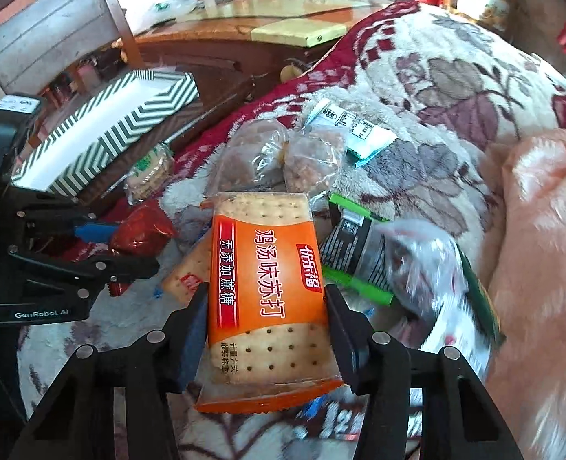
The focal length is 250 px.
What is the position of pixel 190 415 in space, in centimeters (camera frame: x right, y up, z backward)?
(-5.8, -12.3, -12.4)

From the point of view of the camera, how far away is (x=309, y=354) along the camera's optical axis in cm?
9.6

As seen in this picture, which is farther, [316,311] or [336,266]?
[336,266]

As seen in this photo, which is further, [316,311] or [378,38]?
[378,38]

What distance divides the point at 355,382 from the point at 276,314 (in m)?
0.047

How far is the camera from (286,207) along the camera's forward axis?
5.64 inches

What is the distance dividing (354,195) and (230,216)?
0.110 meters

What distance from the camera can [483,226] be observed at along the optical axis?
0.610ft

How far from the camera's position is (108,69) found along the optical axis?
1.632 meters

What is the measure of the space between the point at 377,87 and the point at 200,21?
794mm

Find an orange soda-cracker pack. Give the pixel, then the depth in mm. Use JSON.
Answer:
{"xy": [266, 274], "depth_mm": 115}

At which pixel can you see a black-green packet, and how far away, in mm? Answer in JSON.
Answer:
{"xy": [352, 249], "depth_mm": 149}

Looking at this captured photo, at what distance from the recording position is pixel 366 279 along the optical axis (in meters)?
0.147

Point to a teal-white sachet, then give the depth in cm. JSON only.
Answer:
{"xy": [352, 131], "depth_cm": 20.1}

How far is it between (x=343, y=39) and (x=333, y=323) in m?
0.446

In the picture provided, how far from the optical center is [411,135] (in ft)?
0.774

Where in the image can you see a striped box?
(107,127)

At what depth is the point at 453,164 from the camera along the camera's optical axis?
0.218m

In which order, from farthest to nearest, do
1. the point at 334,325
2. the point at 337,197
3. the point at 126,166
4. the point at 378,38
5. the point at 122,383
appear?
the point at 378,38 → the point at 126,166 → the point at 337,197 → the point at 334,325 → the point at 122,383

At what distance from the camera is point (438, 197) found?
20.3 cm

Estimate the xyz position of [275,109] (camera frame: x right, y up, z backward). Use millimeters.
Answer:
(-7, 143, -277)
